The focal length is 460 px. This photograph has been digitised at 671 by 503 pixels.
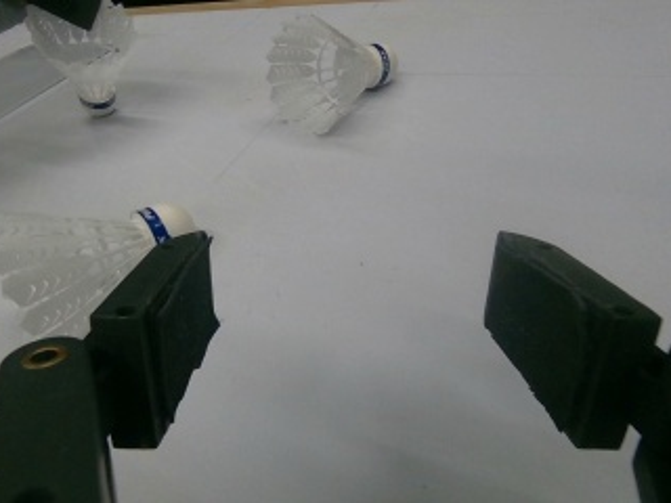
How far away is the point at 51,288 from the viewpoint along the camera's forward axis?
0.482ft

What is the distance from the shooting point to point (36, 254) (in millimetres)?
146

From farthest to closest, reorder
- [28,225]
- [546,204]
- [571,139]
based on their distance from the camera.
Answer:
[571,139]
[546,204]
[28,225]

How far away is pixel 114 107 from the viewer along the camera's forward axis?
1.088 feet

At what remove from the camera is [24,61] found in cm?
45.4

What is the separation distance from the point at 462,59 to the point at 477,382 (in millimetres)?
240

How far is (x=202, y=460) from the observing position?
0.133 meters

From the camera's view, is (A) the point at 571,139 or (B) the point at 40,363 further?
(A) the point at 571,139

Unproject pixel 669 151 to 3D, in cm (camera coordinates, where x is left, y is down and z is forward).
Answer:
(-14.8, -4.4, 20.8)

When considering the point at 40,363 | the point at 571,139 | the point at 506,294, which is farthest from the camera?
the point at 571,139

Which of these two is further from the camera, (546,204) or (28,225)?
(546,204)

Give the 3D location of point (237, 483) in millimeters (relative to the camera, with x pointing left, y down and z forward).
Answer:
(28, 66, 127)

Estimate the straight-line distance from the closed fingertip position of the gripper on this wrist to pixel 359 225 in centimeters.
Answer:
9.0

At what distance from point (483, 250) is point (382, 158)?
80 mm

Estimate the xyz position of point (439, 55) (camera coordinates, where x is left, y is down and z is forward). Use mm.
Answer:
(-72, -136, 318)

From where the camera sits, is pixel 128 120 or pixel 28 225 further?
pixel 128 120

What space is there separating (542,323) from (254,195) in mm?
169

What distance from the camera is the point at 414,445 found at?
12.9 centimetres

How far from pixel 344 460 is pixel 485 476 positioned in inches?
1.48

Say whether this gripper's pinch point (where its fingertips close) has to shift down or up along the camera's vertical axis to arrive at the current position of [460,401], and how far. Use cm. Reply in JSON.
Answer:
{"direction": "down", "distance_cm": 3.8}

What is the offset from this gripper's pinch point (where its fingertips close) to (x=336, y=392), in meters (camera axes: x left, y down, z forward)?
(0.003, 0.038, 0.031)

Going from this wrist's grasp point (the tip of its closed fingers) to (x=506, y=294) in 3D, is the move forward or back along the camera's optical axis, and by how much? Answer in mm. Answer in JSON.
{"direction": "back", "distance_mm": 19}

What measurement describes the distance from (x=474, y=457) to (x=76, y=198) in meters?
0.239

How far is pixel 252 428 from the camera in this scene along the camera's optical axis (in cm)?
13.9

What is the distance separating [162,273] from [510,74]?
0.270 metres

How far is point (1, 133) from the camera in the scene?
1.092 ft

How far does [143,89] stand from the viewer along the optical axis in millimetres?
355
